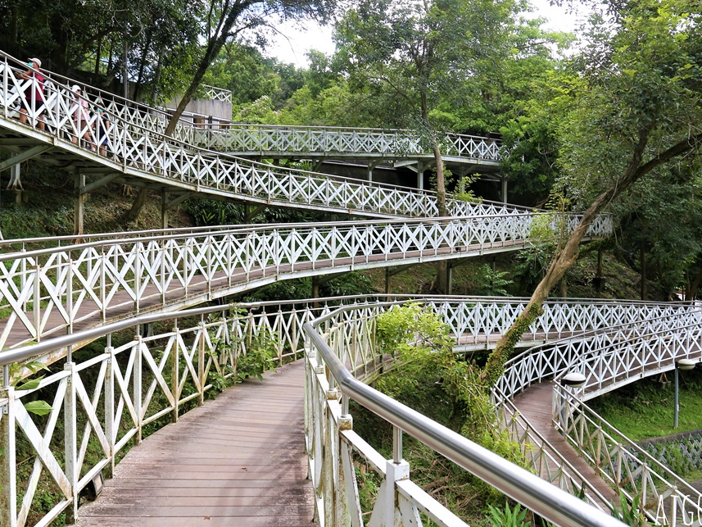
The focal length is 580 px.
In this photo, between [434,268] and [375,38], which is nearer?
[375,38]

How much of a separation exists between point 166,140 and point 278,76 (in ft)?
93.7

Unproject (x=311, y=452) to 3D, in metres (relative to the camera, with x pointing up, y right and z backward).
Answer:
(-1.40, -0.29, -4.31)

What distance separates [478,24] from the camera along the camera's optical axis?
57.5 ft

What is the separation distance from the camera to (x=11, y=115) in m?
9.53

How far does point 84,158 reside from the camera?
1158 cm

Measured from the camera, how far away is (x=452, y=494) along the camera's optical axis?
26.6 ft

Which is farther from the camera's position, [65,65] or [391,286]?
[391,286]

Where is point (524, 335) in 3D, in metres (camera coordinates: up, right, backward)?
(-1.97, 4.74, -15.99)

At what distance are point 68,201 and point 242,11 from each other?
22.3ft

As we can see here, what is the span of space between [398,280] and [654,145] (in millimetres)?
9672

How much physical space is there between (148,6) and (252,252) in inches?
239

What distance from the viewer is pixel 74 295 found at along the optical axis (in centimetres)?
973

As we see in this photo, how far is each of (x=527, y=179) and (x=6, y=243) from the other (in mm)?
21985

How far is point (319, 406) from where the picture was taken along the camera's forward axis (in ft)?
11.6

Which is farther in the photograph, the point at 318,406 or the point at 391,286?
the point at 391,286

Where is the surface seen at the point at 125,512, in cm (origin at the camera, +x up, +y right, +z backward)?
(-163, -147, -375)

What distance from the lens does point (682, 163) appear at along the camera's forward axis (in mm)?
13089

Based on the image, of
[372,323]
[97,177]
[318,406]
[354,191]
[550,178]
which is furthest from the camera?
[550,178]

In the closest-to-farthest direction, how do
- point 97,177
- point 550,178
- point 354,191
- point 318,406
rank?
point 318,406 → point 97,177 → point 354,191 → point 550,178

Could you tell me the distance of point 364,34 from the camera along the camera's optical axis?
17189 mm

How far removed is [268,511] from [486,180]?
2614 centimetres

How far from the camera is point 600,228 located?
21.9m
